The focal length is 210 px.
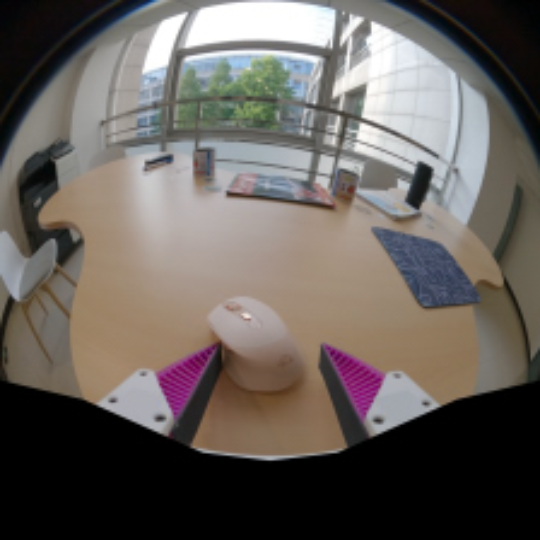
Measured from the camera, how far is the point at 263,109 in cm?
147.2

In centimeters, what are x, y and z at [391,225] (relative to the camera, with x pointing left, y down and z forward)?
(-33.8, -12.2, 50.9)

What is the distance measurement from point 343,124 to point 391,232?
1.56 m

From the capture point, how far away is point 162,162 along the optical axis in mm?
719

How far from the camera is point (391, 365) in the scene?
0.20 m

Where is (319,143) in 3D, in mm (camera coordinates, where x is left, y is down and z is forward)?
(-441, -1132, 1619)

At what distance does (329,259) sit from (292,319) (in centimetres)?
14.5

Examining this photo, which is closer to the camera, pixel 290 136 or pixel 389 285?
pixel 389 285

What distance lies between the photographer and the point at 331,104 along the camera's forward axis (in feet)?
4.45

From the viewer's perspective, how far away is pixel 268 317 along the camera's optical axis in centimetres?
19.5

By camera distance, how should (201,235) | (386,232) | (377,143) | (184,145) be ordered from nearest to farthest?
(201,235) < (386,232) < (377,143) < (184,145)

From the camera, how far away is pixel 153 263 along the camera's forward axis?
28.3 cm

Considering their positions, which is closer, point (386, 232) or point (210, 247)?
point (210, 247)

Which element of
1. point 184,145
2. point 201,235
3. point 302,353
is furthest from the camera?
point 184,145

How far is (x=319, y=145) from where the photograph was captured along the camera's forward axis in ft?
5.36

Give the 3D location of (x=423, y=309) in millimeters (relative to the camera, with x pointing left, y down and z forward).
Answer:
(-254, 67, 277)

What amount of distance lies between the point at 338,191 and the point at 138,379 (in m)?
0.62

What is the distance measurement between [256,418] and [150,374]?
11.1 cm

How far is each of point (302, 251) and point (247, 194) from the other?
0.24 meters

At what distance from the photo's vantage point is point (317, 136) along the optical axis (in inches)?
62.24

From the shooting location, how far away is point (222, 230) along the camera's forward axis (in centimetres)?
37.1

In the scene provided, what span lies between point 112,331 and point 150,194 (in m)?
0.42

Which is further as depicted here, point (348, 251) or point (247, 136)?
point (247, 136)
